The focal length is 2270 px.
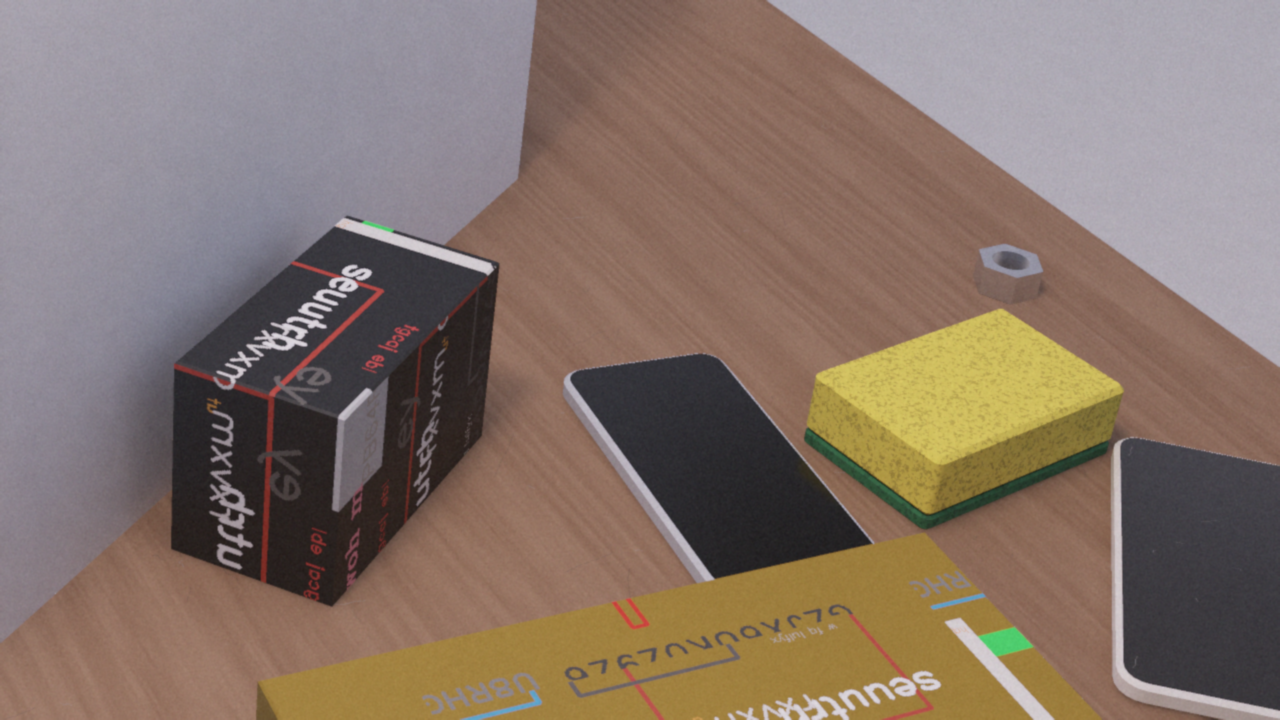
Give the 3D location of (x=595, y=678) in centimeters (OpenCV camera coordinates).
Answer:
(-1.2, 8.8, 62.9)

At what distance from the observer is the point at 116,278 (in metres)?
0.705

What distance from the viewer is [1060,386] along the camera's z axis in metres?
0.857

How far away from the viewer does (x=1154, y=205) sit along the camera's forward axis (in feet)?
8.579

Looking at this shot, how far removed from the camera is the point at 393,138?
0.871 metres

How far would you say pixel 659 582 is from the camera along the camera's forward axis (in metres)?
0.776

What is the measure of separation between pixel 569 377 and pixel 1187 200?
6.244 feet

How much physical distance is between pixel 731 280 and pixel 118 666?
34.8 centimetres

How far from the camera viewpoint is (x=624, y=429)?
2.748 feet

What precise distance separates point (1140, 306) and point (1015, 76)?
194.2 cm

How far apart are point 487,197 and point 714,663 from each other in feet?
1.272

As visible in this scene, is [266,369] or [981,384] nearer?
[266,369]

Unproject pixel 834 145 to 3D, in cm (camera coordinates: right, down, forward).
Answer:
(9.3, -10.2, 108.1)

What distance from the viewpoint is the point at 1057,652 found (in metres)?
0.770

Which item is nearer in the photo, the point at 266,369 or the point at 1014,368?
the point at 266,369

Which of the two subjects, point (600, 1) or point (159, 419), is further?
point (600, 1)

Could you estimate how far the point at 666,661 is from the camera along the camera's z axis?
2.096 ft
